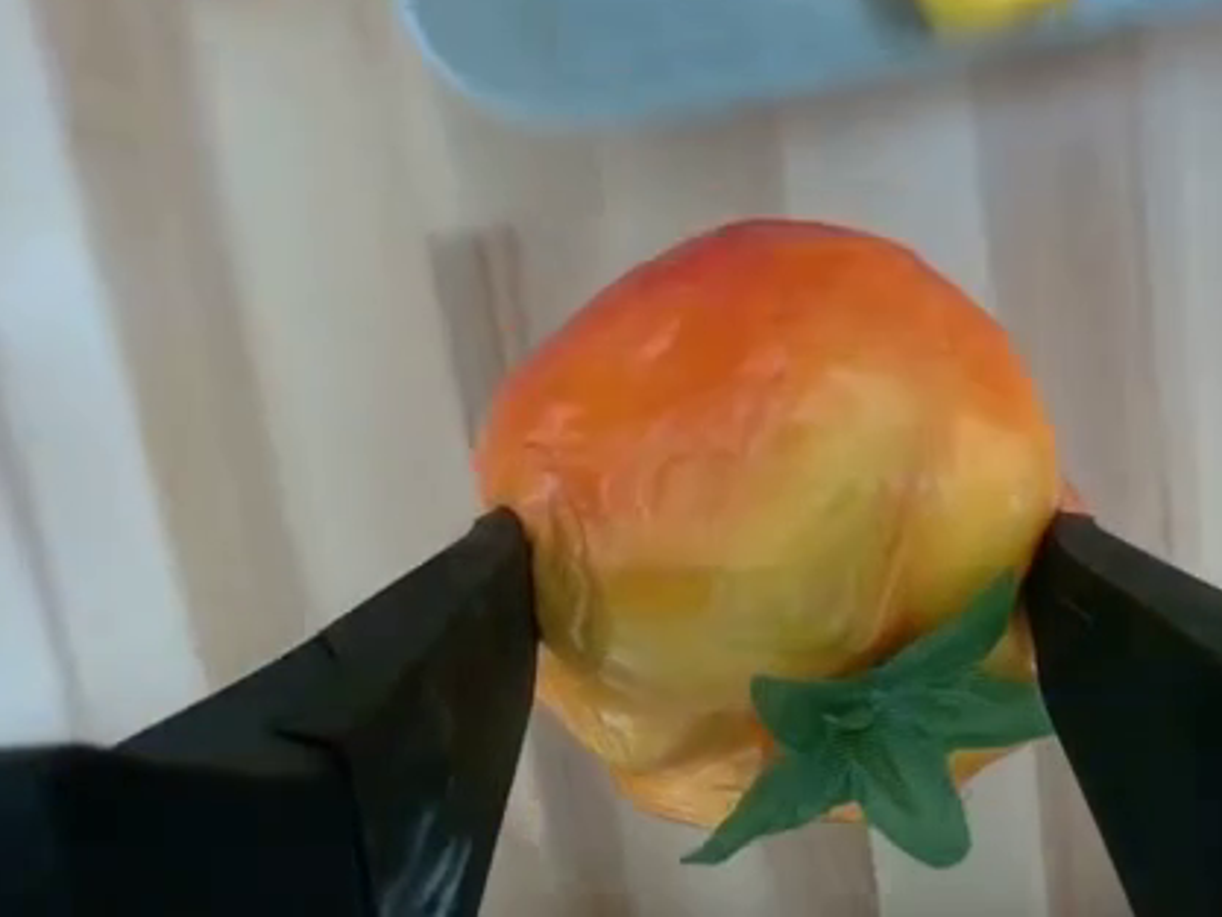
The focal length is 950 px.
What does the orange-red pepper near (775, 514) measure across? (Unit: centimetres) Reply in plain English.

About 5.3 centimeters across.

How far away does the orange-red pepper near (775, 514) sit from the point where this was shot? (Unit: centimetres) Reply in plain English.

Estimated at 9.5 centimeters.

